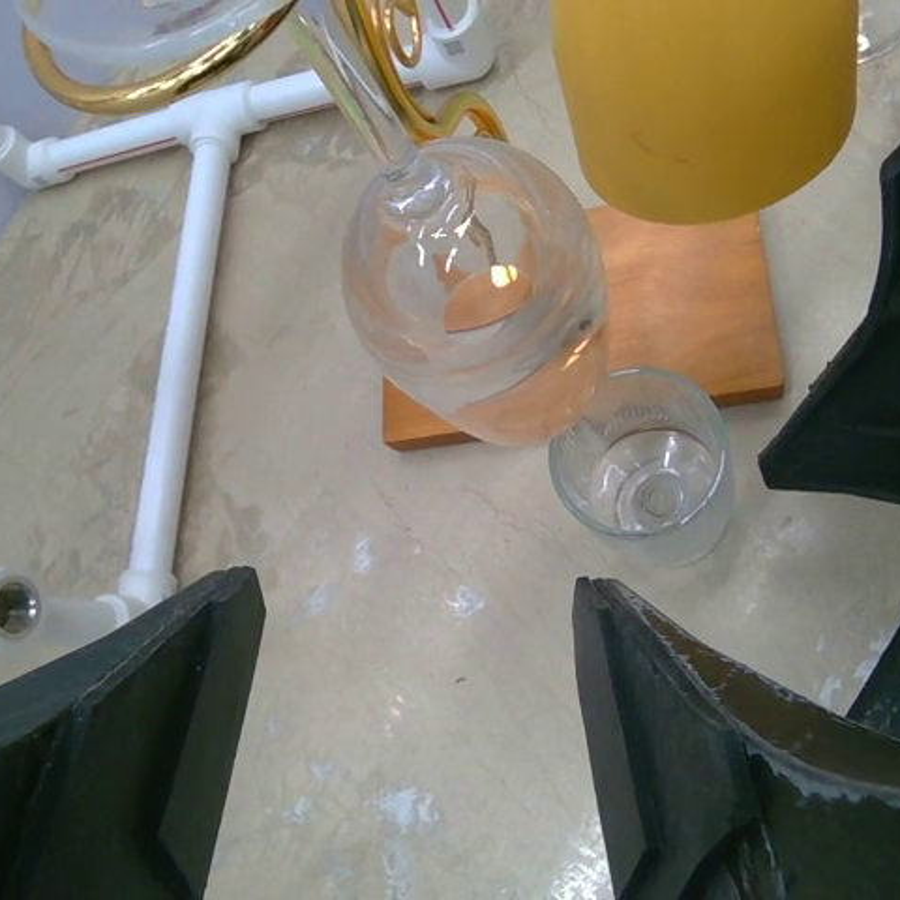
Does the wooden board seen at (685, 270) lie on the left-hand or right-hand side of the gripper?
Right

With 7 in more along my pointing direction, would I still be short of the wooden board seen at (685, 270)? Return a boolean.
True

